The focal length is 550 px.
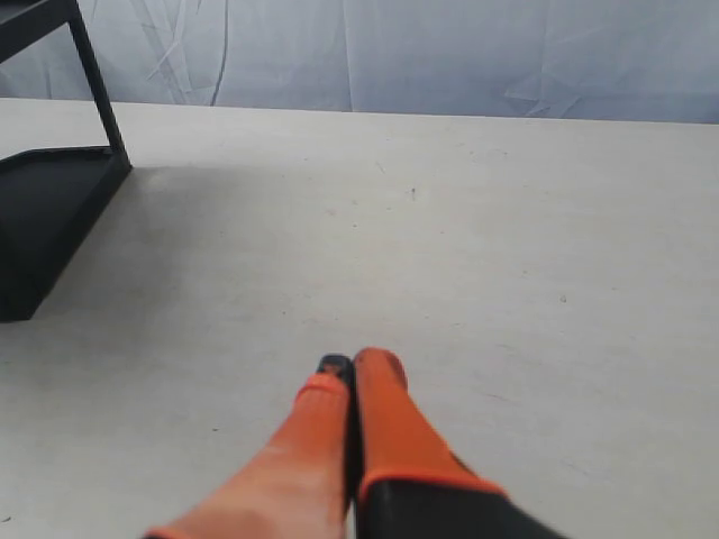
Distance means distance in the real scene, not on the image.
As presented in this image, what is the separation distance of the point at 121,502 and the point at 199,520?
26.8 cm

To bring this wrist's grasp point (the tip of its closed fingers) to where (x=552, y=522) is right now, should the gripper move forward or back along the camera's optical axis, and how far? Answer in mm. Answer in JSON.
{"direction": "forward", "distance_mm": 144}

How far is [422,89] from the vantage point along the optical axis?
0.698 metres

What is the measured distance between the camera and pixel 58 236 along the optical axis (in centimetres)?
45.7

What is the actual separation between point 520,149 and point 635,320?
25.1 centimetres

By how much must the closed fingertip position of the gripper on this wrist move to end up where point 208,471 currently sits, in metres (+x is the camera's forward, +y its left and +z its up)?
(0.177, 0.079, -0.087)

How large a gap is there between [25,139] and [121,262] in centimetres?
32.6

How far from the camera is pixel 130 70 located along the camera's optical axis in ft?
2.540

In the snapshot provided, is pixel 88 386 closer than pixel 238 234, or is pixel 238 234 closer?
pixel 88 386

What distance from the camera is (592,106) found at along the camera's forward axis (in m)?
0.666

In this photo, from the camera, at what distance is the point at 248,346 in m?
0.369

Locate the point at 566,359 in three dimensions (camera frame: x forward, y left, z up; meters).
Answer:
(0.343, -0.129, -0.069)

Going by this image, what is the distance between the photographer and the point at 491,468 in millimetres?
288

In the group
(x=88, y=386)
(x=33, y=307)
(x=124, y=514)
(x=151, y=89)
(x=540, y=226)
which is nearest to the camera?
(x=124, y=514)

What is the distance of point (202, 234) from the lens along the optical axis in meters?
0.480

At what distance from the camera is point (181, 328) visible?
387mm

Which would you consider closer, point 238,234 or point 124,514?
point 124,514

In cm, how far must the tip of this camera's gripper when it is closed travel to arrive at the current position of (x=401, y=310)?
26.9

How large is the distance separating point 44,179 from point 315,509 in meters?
0.571

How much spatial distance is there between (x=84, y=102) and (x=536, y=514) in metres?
0.740

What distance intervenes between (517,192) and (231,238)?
10.09 inches

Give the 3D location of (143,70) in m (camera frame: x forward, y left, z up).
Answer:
(0.769, 0.296, 0.244)

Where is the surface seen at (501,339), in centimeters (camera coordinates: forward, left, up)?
(36.0, -9.3, -6.0)

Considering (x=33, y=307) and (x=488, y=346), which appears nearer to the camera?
(x=488, y=346)

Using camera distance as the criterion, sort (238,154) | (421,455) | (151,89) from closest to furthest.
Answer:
1. (421,455)
2. (238,154)
3. (151,89)

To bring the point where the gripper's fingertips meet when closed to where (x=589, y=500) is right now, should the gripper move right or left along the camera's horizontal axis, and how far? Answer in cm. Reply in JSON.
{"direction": "right", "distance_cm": 11.3}

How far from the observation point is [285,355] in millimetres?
361
